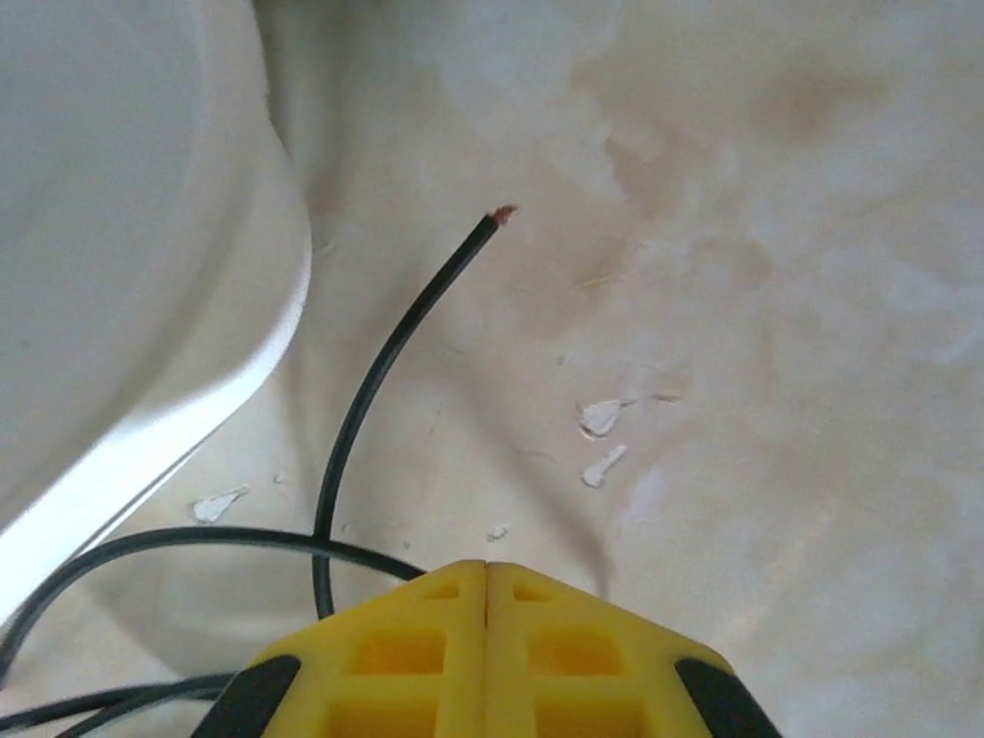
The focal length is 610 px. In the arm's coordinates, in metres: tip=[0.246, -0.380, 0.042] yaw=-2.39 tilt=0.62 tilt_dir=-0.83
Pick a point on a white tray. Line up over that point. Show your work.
White tray: pixel (140, 308)
Spot straight below the gripper: (485, 568)
Error right in the picture ≈ -0.038 m
Error up in the picture ≈ 0.036 m
Picture right, in the arm's axes = (cos(yaw), sin(yaw)) = (cos(-2.39), sin(-2.39)) = (-0.731, -0.683)
Picture up, in the arm's axes = (-sin(yaw), cos(yaw)) = (0.683, -0.731)
Move = error right × picture right + error up × picture up = -0.038 × (-0.731, -0.683) + 0.036 × (0.683, -0.731) = (0.052, 0.000) m
Goal = tip + move = (0.246, -0.380) + (0.052, 0.000) = (0.298, -0.380) m
Distance to move = √(0.052² + 0.000²) = 0.052 m
Already lined up (within 0.02 m)? 0.052 ≥ 0.02, so no
